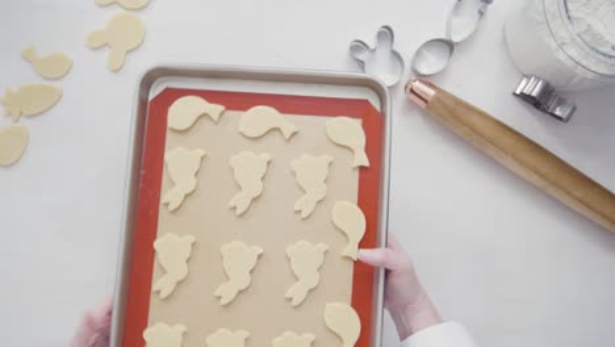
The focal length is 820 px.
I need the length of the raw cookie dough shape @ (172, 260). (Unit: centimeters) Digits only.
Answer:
7.3
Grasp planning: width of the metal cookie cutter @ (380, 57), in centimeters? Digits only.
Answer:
5.8
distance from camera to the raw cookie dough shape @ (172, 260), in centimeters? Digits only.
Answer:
96.0
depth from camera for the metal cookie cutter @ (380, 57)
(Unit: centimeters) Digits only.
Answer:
112.9
